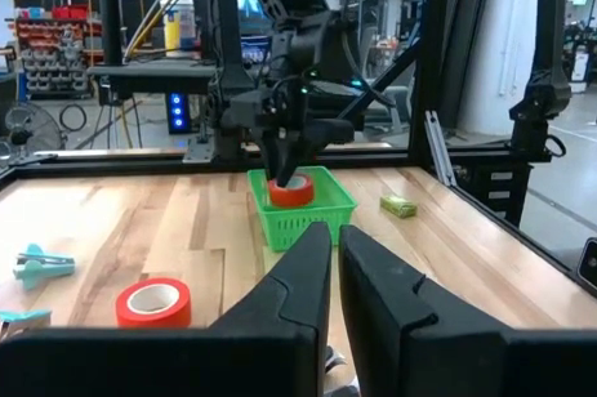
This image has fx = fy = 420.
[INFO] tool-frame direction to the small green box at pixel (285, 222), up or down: down
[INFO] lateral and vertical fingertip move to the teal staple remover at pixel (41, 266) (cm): 27.6 left, 18.6 down
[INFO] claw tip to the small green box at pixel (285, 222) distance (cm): 38.1
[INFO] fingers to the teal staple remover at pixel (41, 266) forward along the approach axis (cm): 27.3
